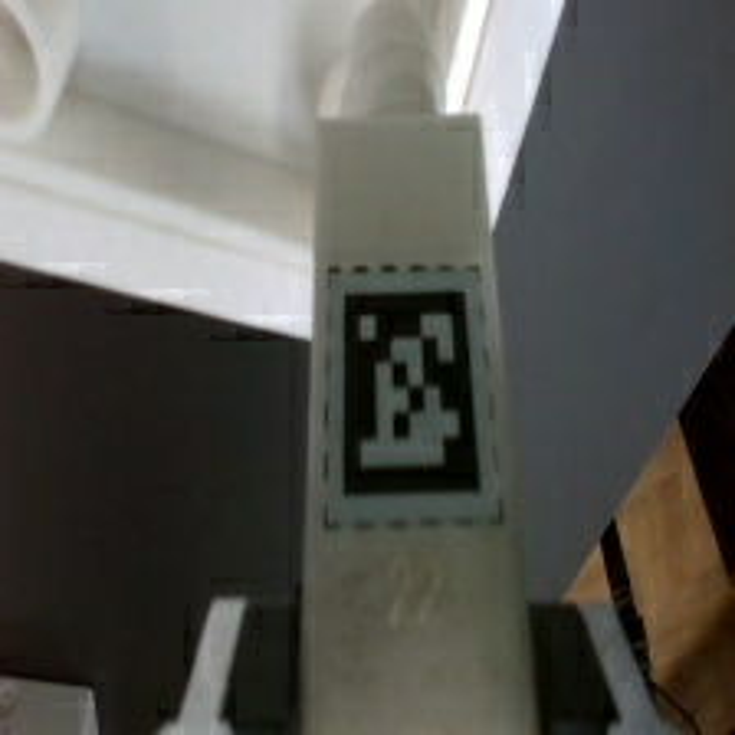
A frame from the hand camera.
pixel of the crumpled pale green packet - Can't see any crumpled pale green packet
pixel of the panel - 165,165
